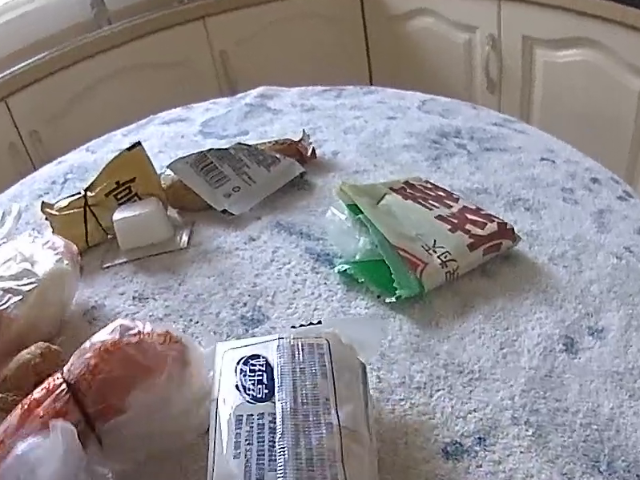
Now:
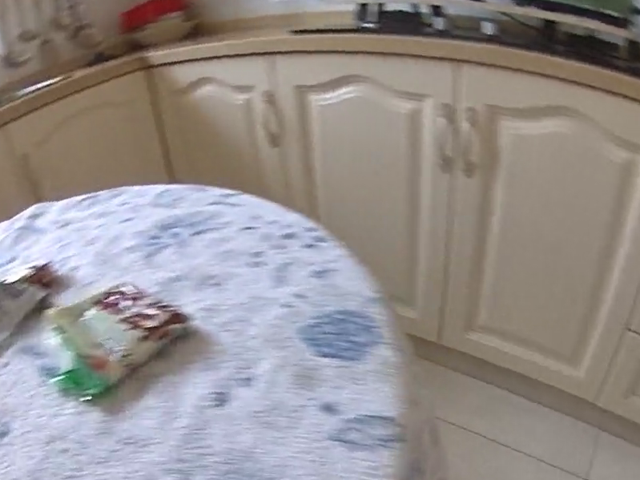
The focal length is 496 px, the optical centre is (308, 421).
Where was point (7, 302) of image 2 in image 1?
[255, 169]
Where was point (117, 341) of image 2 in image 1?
[437, 240]
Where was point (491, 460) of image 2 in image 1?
out of view
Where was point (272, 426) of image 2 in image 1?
[634, 395]
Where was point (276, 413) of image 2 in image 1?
[636, 381]
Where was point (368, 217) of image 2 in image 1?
hidden
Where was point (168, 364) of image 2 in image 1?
[493, 285]
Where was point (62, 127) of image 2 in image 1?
[267, 31]
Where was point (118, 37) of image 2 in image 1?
out of view
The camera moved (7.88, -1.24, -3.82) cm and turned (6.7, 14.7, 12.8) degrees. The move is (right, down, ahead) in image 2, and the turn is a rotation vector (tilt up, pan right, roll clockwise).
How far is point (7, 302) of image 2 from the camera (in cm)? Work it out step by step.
Match in image 1: (255, 169)
Lens distortion: too large to triangulate
Depth by eye ≈ 26.5 cm
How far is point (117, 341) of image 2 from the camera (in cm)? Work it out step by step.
Match in image 1: (437, 240)
Lens distortion: too large to triangulate
Depth by eye ≈ 22.1 cm
